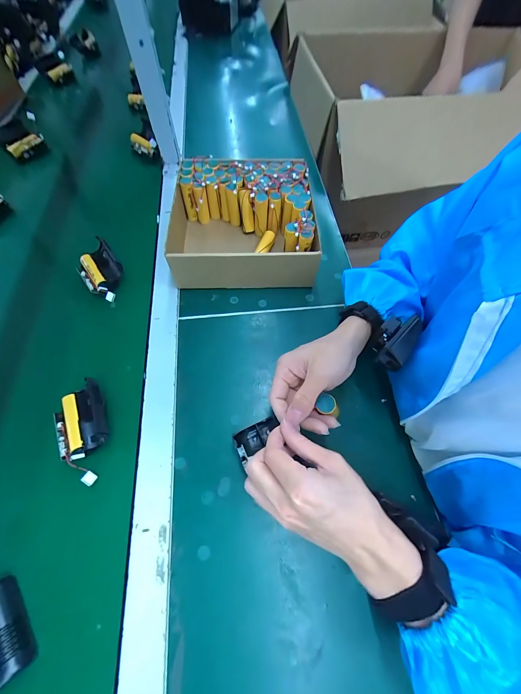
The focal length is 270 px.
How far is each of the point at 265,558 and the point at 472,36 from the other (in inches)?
50.40

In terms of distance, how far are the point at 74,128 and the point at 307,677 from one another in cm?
155.6

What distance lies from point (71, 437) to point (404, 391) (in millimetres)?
397

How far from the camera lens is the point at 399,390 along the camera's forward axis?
0.337 metres

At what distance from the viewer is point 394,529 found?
21.0cm

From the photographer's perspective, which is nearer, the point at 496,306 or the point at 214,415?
the point at 496,306

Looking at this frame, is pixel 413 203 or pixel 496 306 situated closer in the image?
pixel 496 306

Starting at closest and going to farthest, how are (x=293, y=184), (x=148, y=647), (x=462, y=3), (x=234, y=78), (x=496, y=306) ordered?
(x=496, y=306) < (x=148, y=647) < (x=293, y=184) < (x=462, y=3) < (x=234, y=78)

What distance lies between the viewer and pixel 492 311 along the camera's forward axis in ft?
0.614

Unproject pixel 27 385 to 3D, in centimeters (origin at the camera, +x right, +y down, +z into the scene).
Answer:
(-70.9, 11.8, 82.9)

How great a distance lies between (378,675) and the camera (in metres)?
0.250

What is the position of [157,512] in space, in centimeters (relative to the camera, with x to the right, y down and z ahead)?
(-11.6, 18.6, 30.6)

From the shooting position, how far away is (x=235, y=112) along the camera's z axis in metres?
0.728

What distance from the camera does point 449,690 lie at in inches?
6.97

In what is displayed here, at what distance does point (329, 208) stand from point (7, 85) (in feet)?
3.198

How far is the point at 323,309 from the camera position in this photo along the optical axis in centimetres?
44.0

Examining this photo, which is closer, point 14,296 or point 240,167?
point 240,167

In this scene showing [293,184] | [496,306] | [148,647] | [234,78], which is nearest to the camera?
[496,306]

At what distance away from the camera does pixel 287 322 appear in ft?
1.426

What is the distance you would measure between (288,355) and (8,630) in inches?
14.40

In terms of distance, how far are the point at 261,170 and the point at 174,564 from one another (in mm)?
579

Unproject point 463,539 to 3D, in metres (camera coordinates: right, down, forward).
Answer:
(0.195, 0.185, 0.262)

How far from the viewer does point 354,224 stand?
2.624 ft
